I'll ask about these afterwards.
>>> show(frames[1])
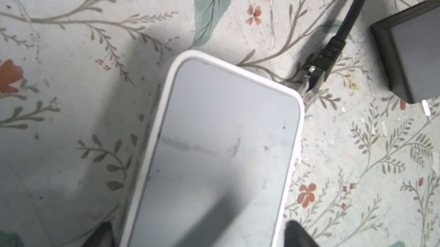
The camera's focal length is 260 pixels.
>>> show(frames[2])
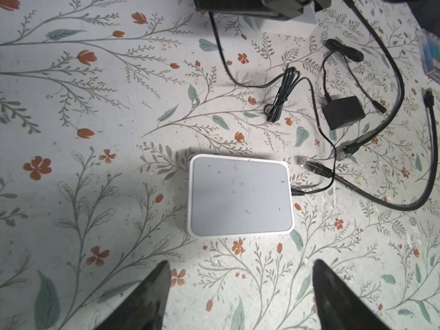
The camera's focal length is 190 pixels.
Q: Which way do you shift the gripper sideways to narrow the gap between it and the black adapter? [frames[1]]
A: right
